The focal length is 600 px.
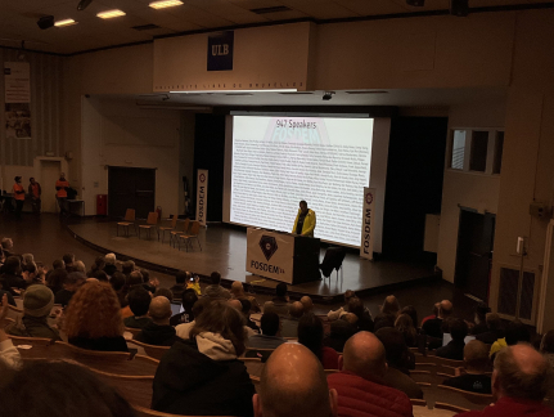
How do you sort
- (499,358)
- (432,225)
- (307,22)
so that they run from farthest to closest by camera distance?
(432,225), (307,22), (499,358)

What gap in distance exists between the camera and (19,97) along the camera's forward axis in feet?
62.2

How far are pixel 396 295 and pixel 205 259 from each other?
4.19m

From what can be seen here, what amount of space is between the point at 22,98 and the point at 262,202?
8.94 m

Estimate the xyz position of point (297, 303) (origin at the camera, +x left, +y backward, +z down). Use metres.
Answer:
(-0.23, -6.84, 1.08)

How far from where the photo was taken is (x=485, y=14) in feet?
31.7

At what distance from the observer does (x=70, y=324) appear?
360cm

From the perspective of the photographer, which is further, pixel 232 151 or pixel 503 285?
pixel 232 151

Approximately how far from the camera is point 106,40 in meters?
16.1

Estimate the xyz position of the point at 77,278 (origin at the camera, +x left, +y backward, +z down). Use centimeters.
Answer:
(222, -655, 78)

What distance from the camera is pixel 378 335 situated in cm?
395

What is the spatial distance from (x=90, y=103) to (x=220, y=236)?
21.1 ft

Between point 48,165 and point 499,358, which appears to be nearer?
point 499,358

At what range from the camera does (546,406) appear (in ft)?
8.42

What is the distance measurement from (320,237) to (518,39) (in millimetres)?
6750

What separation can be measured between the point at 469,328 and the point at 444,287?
5.28 metres

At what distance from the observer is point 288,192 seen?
15.2m

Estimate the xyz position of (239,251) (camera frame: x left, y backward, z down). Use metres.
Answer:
(0.88, -13.97, 1.01)

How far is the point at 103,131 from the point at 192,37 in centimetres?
668

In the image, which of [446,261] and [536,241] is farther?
[446,261]

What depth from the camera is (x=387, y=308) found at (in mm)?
6952

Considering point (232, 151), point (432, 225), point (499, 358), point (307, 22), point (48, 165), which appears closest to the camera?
point (499, 358)

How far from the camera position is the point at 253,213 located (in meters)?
16.3
